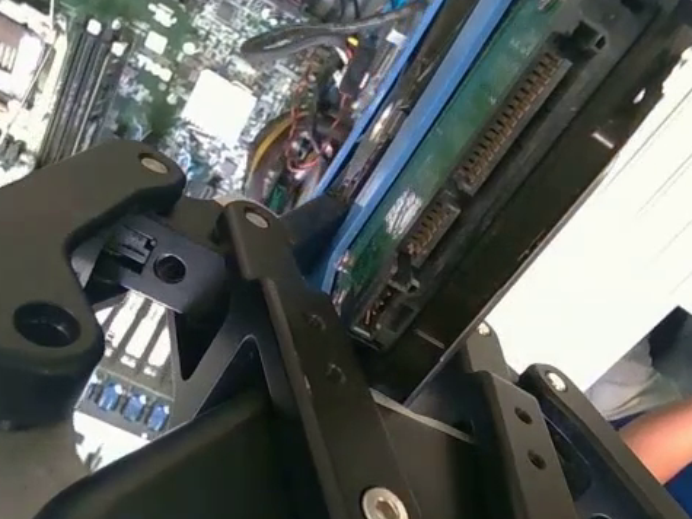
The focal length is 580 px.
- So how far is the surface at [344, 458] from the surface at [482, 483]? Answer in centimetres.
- About 2.9 centimetres, straight-line.
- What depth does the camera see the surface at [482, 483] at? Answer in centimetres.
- Its depth is about 8.4 centimetres.
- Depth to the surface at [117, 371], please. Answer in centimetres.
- Approximately 44.9 centimetres.
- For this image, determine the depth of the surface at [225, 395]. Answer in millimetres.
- 88 millimetres from the camera.
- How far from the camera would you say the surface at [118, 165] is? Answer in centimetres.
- Maybe 9.8 centimetres.
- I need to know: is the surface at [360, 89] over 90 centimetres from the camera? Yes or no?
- no
